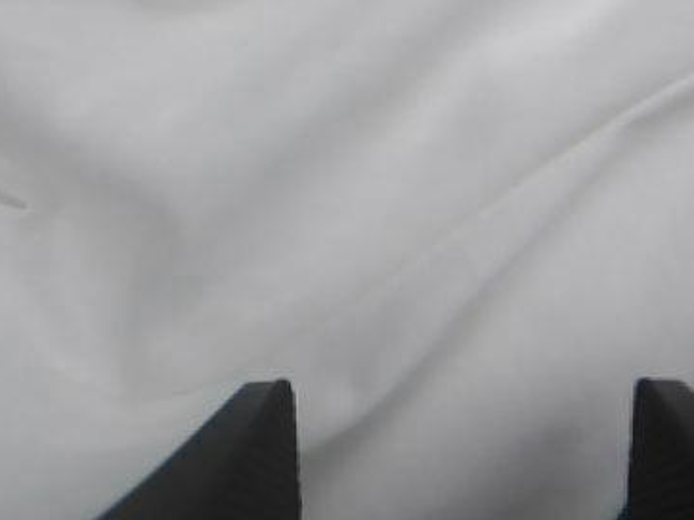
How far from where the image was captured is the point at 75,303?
177mm

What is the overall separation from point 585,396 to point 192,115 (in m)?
0.086

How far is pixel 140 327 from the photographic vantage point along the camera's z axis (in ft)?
0.571

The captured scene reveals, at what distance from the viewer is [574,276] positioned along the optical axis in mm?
162

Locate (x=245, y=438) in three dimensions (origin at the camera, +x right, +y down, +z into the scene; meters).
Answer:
(-0.011, 0.019, 0.104)

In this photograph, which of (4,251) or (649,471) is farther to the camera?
(4,251)

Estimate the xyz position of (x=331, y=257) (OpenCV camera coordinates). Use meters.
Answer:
(-0.003, -0.001, 0.169)

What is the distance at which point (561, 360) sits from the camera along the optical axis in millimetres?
160

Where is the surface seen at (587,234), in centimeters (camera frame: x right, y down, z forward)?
(4.2, -0.4, 16.3)

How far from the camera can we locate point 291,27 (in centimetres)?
17.6

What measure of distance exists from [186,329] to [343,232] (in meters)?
0.032

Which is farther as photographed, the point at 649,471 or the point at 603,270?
the point at 603,270

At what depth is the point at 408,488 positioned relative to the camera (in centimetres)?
16.0

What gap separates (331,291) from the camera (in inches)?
6.64

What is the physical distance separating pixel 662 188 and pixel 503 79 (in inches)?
1.38

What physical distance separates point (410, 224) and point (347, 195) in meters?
0.013

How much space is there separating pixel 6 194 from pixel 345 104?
0.214 feet

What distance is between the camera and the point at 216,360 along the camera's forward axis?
0.559 feet

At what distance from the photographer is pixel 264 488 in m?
0.108

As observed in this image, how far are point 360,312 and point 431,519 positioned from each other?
36mm
